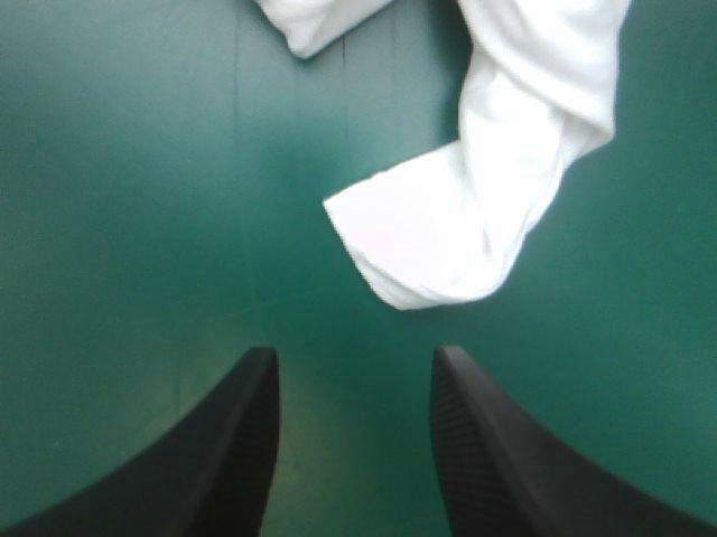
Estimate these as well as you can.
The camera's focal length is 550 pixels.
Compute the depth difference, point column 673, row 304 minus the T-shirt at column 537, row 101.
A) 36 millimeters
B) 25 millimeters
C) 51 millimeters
B
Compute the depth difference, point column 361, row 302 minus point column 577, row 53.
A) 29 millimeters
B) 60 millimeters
A
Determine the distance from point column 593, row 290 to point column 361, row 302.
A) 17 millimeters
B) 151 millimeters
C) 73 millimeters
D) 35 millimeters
C
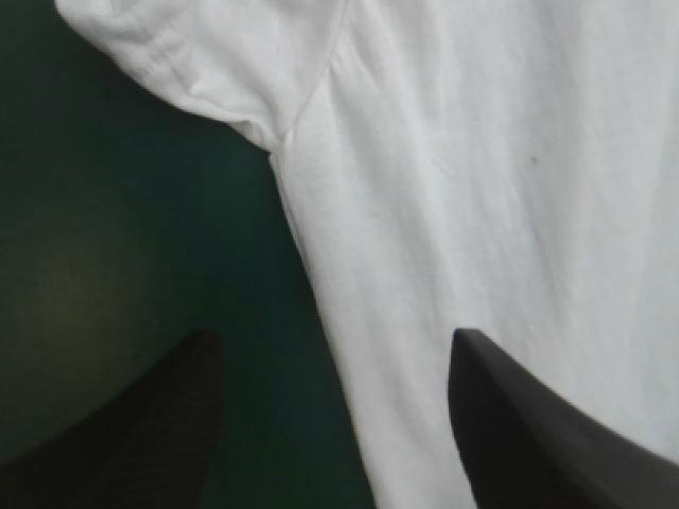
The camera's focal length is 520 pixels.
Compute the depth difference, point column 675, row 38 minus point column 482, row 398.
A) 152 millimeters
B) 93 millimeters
B
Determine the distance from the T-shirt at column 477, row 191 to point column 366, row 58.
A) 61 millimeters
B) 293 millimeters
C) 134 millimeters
A
